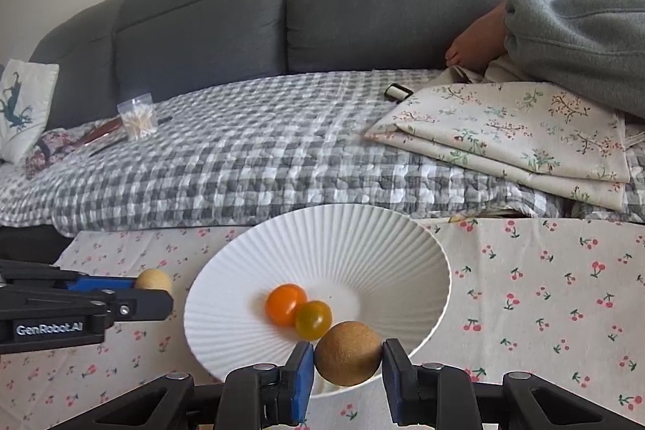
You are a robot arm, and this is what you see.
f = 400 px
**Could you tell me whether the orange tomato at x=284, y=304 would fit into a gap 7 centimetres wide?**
yep

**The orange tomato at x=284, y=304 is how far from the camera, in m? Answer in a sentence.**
The orange tomato at x=284, y=304 has a depth from the camera of 0.32 metres.

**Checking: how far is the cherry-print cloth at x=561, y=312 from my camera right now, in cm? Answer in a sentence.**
The cherry-print cloth at x=561, y=312 has a depth from the camera of 29 centimetres.

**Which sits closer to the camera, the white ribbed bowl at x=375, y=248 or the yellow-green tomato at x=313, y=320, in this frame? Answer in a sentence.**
Between the white ribbed bowl at x=375, y=248 and the yellow-green tomato at x=313, y=320, the lens is nearest to the yellow-green tomato.

